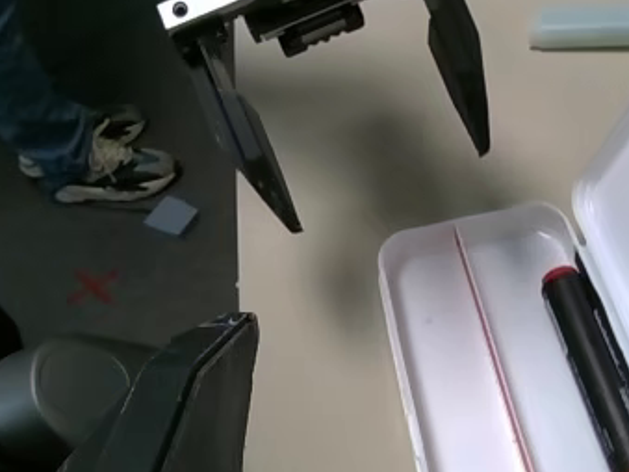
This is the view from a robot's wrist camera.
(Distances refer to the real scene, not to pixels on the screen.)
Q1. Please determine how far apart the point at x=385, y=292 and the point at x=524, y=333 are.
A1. About 62 mm

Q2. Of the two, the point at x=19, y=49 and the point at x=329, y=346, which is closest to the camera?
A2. The point at x=329, y=346

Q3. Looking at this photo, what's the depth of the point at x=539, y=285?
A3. About 303 mm

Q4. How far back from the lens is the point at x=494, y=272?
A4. About 313 mm

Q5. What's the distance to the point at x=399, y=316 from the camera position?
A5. About 311 mm

